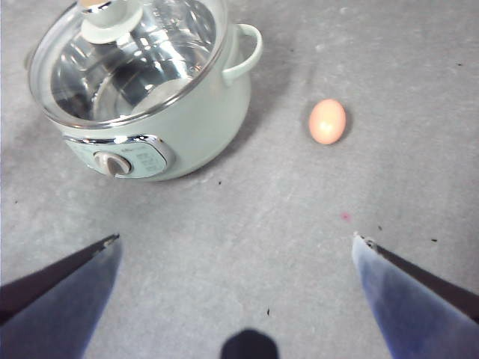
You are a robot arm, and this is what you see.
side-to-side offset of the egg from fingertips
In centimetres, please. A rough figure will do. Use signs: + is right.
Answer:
+10
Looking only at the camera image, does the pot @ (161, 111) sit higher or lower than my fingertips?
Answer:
higher
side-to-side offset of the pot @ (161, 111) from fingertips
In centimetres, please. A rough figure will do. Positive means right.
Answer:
-8
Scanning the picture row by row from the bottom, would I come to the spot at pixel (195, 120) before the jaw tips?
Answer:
no
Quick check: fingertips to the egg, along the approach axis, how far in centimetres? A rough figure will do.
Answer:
28
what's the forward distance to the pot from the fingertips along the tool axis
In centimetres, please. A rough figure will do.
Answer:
21
